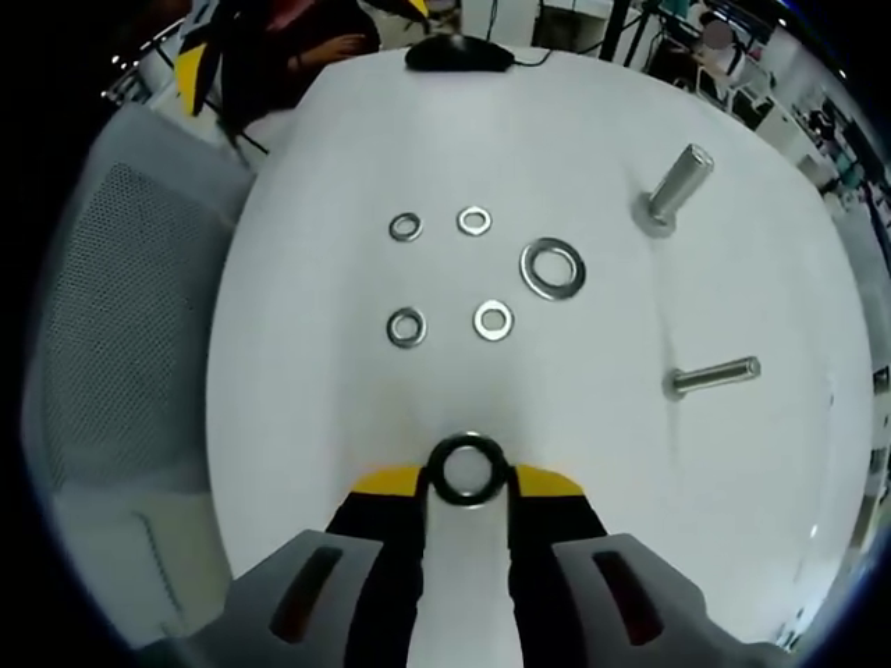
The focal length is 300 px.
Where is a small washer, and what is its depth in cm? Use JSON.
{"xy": [490, 306], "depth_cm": 13.8}
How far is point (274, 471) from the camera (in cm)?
12.2
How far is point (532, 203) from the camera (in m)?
0.154
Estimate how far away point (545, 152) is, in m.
0.166
